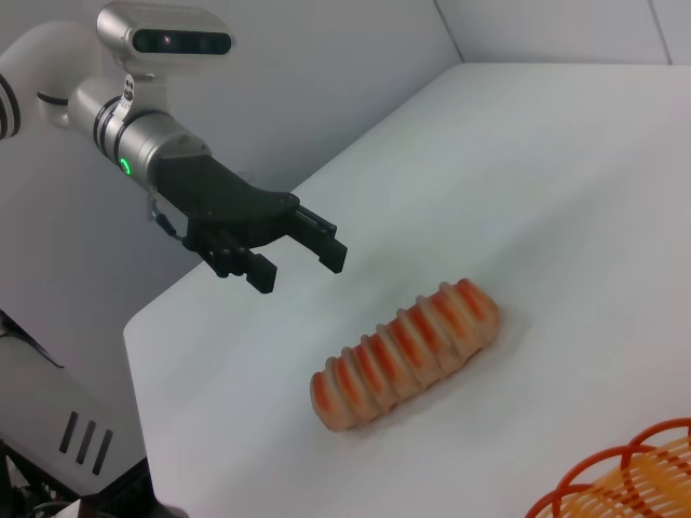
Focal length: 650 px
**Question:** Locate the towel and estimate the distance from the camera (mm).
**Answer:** I can't see the towel here.

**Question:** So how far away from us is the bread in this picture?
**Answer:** Around 433 mm.

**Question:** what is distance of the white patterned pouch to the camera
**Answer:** I can't see the white patterned pouch here.

